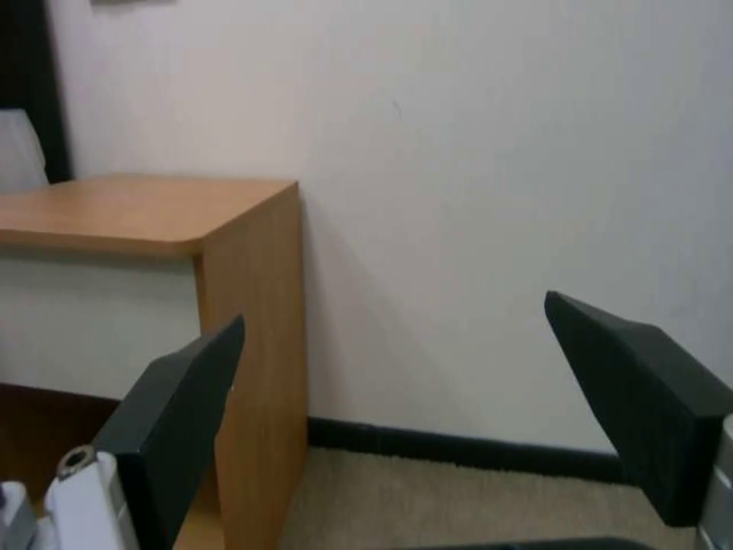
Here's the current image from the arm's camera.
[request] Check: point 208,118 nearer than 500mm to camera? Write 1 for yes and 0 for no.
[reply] 0
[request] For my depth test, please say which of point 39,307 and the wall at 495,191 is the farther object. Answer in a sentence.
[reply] When point 39,307 and the wall at 495,191 are compared by camera distance, the farther is the wall at 495,191.
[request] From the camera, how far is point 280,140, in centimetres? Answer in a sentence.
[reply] From the viewpoint of this photo, point 280,140 is 69.0cm away.
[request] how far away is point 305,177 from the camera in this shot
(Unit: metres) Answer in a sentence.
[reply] Point 305,177 lies at roughly 0.702m from the camera.
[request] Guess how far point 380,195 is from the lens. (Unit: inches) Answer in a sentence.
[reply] In this image, the depth of point 380,195 is roughly 27.1in.
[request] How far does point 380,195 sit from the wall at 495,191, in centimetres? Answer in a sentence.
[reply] Measured point to point, the wall at 495,191 and point 380,195 are 20.5cm apart.
